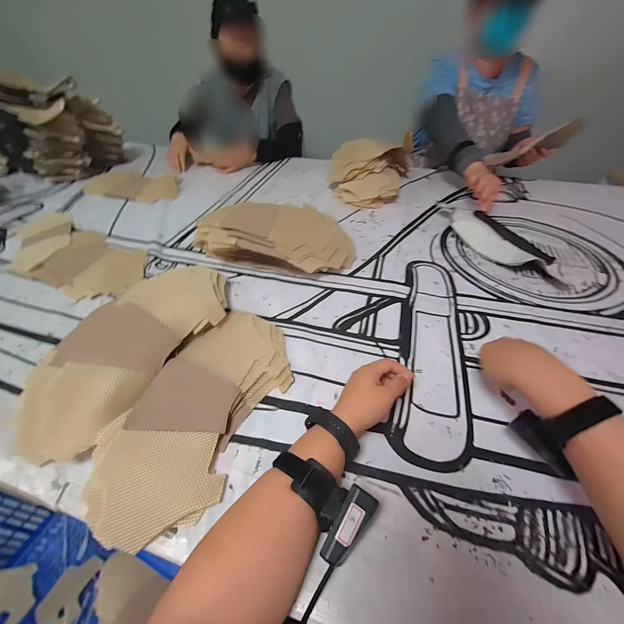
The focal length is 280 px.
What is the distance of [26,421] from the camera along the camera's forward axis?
366 millimetres

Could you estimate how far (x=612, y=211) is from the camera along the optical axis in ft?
2.760

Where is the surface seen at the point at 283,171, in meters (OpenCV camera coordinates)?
(-0.109, -0.533, 1.076)

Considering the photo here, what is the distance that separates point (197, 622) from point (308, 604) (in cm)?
10.6

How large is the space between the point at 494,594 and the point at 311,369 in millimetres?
310

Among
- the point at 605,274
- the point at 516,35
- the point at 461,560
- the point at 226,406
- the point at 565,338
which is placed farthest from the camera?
the point at 516,35

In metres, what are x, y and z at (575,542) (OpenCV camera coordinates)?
(0.279, 0.244, 0.301)

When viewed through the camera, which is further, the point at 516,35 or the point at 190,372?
the point at 516,35

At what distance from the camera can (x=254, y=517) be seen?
260mm

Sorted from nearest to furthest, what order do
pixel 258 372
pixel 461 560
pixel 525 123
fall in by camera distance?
pixel 461 560, pixel 258 372, pixel 525 123

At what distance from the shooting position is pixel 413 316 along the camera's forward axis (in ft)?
1.747

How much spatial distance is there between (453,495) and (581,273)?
587 mm

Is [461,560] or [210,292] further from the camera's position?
[210,292]

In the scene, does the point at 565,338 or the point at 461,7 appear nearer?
the point at 565,338

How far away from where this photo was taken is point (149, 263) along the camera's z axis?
0.660 meters

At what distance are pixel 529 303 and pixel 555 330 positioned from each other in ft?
0.228

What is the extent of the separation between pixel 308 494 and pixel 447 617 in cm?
16.8

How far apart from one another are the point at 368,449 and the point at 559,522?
0.215 metres

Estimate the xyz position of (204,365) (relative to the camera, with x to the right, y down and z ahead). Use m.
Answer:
(-0.162, 0.081, 0.428)

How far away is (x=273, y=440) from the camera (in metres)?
0.385

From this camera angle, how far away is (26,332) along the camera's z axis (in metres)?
0.529

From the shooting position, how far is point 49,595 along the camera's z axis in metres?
0.857

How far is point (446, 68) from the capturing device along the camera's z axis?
3.318 ft
